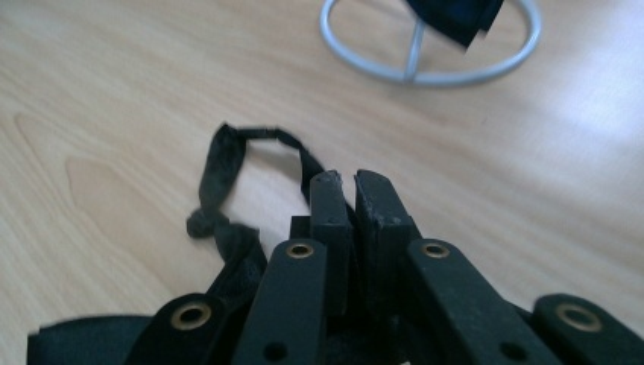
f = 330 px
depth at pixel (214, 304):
0.059m
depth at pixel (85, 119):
0.186m
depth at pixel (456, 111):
0.169m
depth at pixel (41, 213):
0.153m
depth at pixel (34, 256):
0.141m
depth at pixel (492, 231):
0.132m
